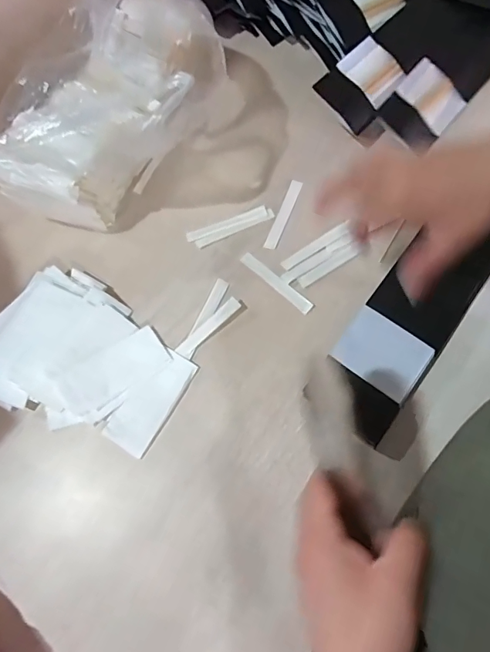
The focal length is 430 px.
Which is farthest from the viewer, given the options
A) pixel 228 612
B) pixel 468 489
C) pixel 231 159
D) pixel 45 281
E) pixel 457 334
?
pixel 231 159

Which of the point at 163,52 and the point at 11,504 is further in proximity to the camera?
the point at 163,52

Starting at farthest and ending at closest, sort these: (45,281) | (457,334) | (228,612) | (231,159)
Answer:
(231,159) > (45,281) > (457,334) > (228,612)

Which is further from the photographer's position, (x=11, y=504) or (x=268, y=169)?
(x=268, y=169)

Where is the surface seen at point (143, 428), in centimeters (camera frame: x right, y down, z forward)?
(-9.4, 9.4, 41.2)

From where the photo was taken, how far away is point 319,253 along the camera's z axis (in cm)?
44.6

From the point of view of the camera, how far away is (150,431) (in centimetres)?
41.1

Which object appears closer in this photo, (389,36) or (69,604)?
(69,604)

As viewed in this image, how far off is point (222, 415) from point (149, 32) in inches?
16.47

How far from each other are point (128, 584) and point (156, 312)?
9.39 inches

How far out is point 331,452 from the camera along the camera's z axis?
0.383m

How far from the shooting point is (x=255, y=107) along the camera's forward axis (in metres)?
0.507

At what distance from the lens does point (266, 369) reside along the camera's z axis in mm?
411

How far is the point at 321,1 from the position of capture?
19.21 inches

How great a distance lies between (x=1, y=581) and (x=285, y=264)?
14.76 inches

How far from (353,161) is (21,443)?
43.5 centimetres

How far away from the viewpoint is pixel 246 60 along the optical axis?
1.768 ft

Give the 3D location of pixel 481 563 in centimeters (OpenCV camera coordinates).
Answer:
(13.5, 13.5, 25.0)

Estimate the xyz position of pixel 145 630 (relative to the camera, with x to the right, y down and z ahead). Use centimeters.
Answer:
(-7.8, 24.0, 36.1)

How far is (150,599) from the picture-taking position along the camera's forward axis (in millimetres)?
368

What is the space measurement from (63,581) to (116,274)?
281 millimetres

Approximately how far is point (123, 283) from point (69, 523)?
8.97 inches

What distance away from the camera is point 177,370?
0.422m
